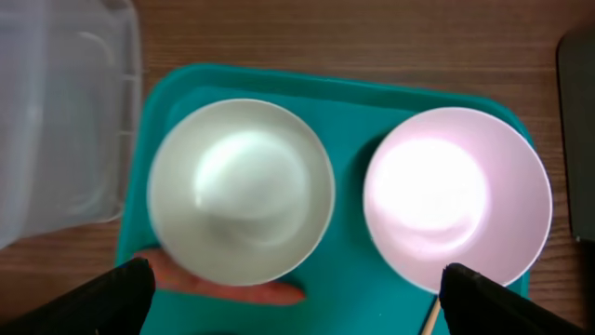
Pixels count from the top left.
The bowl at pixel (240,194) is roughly 0.118 m across.
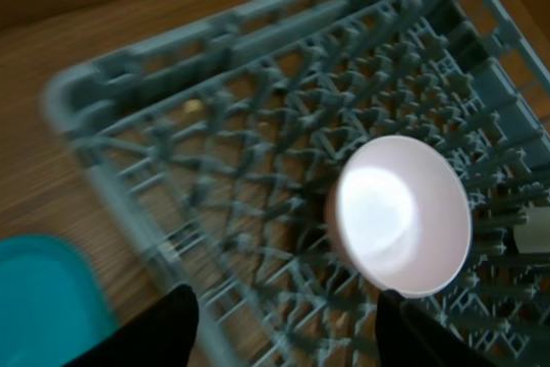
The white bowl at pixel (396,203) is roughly 0.116 m across.
